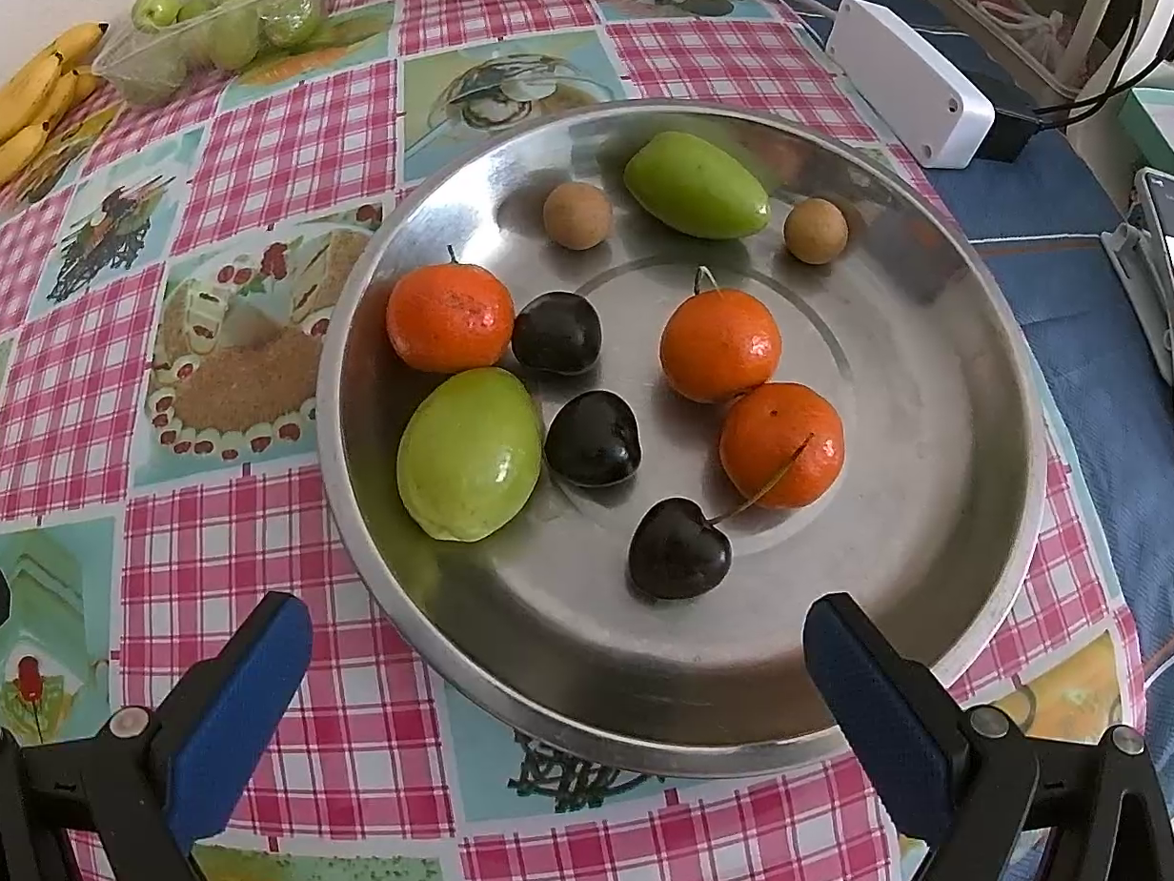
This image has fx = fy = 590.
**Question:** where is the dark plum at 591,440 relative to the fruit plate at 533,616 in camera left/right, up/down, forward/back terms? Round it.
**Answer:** 0.02 m to the right, 0.05 m up, 0.00 m forward

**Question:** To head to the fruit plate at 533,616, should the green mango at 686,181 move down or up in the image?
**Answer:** Down

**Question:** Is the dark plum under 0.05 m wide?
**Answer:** Yes

